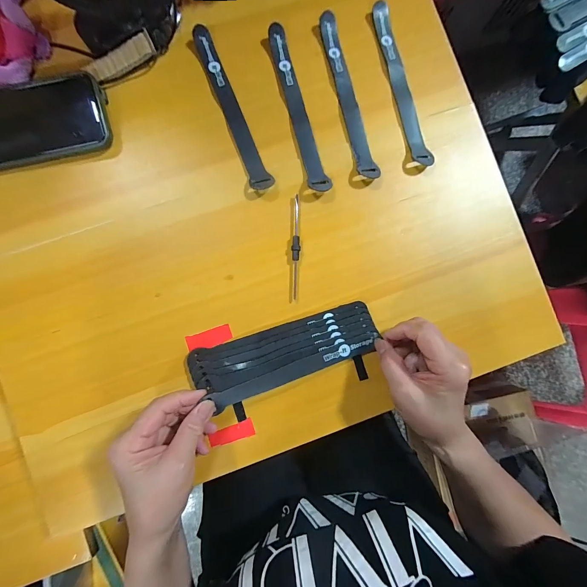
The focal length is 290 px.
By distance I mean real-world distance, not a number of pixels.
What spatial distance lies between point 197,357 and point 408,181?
306 mm

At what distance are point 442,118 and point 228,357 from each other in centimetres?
36.0

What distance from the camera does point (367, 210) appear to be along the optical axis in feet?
1.059

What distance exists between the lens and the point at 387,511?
27.7 centimetres

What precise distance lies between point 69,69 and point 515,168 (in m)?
1.138

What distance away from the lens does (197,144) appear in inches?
12.87

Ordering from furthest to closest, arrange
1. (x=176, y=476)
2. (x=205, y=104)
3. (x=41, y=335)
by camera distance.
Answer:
(x=205, y=104), (x=41, y=335), (x=176, y=476)

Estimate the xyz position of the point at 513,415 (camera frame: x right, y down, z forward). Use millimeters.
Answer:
(559, 312, 729)

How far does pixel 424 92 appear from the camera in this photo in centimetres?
32.8

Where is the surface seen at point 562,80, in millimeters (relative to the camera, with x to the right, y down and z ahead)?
(330, -261, 351)

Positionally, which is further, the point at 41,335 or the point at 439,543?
the point at 41,335

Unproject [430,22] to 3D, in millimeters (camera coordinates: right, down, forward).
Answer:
(162, -319, 337)

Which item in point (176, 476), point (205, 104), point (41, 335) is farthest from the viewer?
point (205, 104)

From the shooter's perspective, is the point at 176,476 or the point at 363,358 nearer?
the point at 176,476

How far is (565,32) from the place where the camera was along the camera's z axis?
337mm

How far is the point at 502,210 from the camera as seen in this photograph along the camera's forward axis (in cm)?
32.4

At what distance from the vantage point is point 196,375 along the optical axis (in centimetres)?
30.1

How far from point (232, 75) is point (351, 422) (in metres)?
0.409

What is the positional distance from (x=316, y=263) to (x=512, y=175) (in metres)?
0.970

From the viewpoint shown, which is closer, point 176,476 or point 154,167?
point 176,476

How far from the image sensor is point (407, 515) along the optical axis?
26.9 cm

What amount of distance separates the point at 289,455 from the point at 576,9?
66.8 centimetres

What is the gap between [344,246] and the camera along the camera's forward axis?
31.8 cm
